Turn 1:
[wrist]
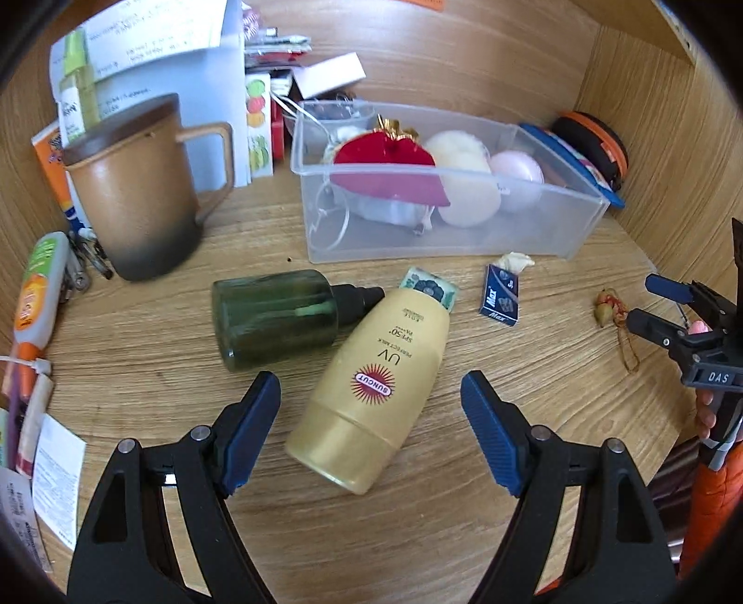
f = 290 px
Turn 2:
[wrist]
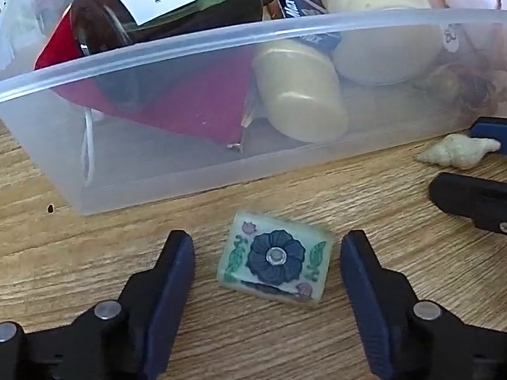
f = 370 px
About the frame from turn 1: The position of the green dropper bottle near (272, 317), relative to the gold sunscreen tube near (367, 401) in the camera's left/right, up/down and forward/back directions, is 39 mm left, 33 mm up and 3 mm forward.
